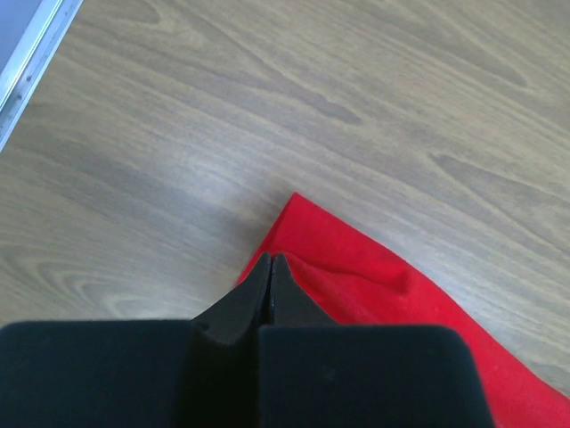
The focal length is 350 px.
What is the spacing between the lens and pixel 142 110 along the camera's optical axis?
205 mm

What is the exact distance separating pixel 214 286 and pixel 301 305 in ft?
0.434

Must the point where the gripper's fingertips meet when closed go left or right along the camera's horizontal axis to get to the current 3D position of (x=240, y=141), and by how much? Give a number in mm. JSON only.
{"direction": "left", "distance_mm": 22}

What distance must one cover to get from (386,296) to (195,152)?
0.143 meters

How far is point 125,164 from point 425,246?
7.57 inches

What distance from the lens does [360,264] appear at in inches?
8.21

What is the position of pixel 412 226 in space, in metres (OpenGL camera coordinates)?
(0.080, -0.005, -0.223)

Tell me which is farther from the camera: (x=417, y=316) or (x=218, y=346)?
(x=417, y=316)

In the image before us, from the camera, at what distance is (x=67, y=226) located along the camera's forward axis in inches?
7.99

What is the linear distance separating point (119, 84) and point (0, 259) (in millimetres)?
123

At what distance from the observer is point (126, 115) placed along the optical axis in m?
0.204

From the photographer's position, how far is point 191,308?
8.31 inches

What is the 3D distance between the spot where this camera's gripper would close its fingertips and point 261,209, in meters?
0.069

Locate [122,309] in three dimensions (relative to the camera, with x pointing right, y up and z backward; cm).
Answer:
(-9.9, -5.5, -20.7)

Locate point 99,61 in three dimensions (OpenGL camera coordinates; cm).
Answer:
(-11.0, 9.1, -20.2)

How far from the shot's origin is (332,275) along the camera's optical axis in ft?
0.684

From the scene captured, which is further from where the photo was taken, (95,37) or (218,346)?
(95,37)

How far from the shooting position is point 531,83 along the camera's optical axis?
0.747ft

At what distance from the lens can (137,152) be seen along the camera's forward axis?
8.09 inches

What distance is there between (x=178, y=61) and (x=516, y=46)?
0.710ft

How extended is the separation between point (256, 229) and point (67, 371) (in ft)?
0.601

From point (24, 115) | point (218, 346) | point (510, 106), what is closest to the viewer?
point (218, 346)

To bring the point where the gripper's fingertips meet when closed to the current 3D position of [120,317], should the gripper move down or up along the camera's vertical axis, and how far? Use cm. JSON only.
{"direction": "down", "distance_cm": 4.1}

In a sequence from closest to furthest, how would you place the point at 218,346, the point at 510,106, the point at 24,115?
the point at 218,346 → the point at 24,115 → the point at 510,106

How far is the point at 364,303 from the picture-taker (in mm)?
210

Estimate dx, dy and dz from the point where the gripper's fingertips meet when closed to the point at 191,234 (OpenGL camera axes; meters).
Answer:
(-0.052, 0.009, -0.061)

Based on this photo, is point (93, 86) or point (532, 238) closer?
point (93, 86)
